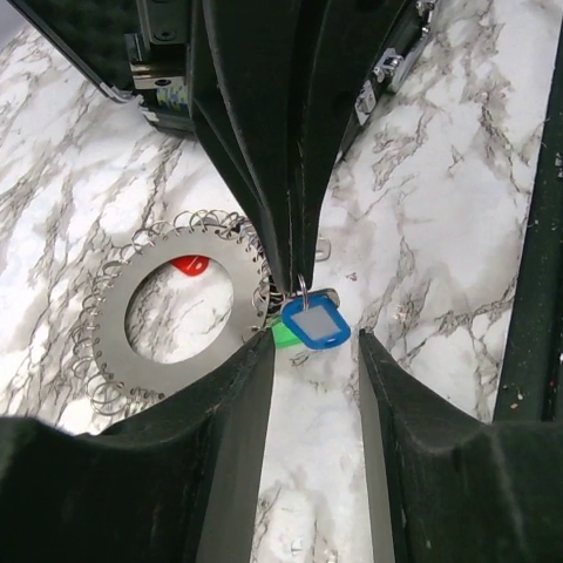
1. To put a marker next to the red key near (189, 264) on the side nearest the blue key near (320, 325), should it go on the right or left of the red key near (189, 264) in the photo?
Right.
2. One statement says the red key near (189, 264) is right of the image centre; another says it is left. Which should be accepted, the second or the first?
The second.
